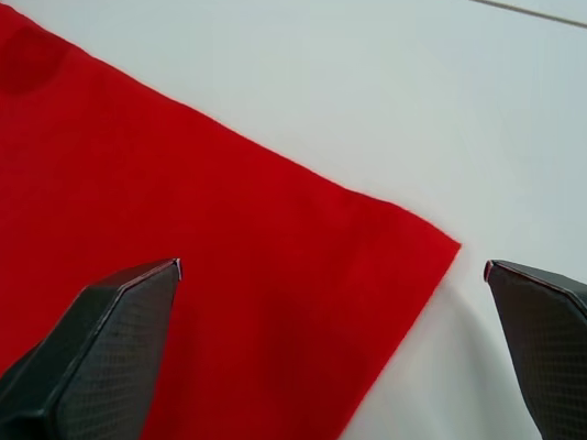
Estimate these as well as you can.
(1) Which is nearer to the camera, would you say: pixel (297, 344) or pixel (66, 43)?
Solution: The nearer one is pixel (297, 344).
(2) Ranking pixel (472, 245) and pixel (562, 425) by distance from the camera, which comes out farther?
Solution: Pixel (472, 245) sits farther back.
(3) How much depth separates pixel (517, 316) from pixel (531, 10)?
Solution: 8.7 centimeters, approximately.
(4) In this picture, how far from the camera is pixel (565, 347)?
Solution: That's 6.8 centimeters.
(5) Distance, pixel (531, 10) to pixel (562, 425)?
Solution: Somewhere around 16.7 centimeters.
